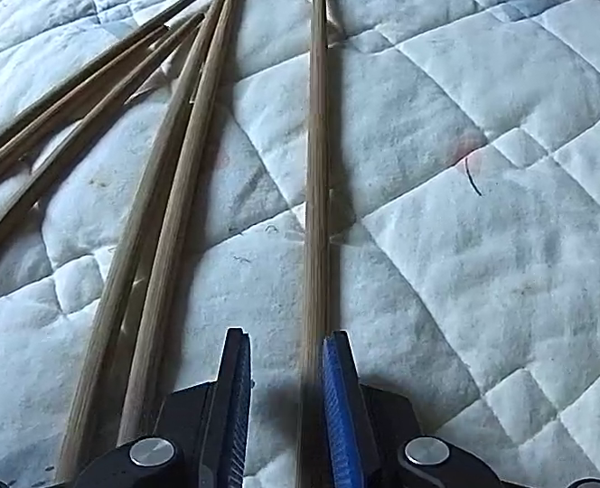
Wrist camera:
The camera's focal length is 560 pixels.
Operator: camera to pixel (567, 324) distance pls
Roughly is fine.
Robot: 139 millimetres
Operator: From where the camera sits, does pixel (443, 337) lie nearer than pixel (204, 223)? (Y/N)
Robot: Y
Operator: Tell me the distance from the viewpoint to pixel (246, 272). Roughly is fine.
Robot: 152 millimetres
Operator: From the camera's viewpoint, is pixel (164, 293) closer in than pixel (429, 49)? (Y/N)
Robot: Y
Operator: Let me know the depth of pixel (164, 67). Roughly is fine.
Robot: 206 millimetres
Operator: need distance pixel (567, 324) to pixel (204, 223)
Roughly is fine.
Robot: 108 millimetres
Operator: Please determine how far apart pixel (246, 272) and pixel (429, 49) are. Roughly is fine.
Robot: 126 millimetres
